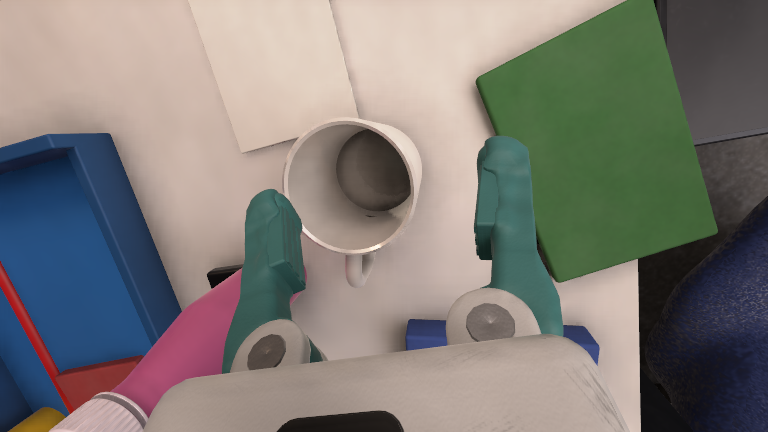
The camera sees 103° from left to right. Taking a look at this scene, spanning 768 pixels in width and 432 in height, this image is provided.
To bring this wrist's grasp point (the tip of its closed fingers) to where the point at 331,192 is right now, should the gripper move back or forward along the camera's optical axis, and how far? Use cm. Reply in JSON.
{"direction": "forward", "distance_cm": 11.7}

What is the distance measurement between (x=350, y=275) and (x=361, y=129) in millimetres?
109

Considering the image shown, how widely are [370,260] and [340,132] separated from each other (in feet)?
0.320

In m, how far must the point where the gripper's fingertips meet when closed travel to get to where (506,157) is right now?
0.047

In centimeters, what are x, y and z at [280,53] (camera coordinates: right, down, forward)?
(-8.0, -12.6, 24.1)

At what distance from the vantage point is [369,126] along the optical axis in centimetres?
16.1

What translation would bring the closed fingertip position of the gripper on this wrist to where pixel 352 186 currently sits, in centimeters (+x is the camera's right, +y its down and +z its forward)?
(-2.5, -1.3, 13.6)

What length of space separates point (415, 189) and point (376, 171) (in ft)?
0.298

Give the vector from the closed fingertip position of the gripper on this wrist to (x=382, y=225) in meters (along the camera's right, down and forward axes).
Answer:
(0.000, 0.018, 0.095)

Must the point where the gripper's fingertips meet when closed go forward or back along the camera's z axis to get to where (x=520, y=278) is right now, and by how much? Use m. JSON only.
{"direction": "back", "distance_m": 0.052}

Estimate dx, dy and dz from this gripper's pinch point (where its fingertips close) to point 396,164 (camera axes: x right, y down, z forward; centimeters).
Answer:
(1.1, -2.9, 12.4)

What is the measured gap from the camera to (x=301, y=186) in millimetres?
196

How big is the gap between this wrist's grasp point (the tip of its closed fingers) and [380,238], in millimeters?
71

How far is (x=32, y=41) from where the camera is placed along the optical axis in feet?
0.915

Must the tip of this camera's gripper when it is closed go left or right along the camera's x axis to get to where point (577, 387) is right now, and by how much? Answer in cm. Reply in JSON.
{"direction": "right", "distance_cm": 2.5}

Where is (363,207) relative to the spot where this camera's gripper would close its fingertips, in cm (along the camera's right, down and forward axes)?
(-1.6, 0.5, 13.9)

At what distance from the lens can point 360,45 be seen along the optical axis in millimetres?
234

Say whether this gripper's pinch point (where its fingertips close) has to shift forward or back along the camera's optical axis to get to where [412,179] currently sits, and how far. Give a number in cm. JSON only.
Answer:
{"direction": "forward", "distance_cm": 4.2}

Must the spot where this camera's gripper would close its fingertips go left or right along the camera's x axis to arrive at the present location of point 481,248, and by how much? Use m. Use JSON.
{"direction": "right", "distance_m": 0.029}

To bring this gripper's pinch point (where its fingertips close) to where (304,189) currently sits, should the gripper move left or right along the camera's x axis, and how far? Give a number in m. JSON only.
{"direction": "left", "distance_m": 0.050}
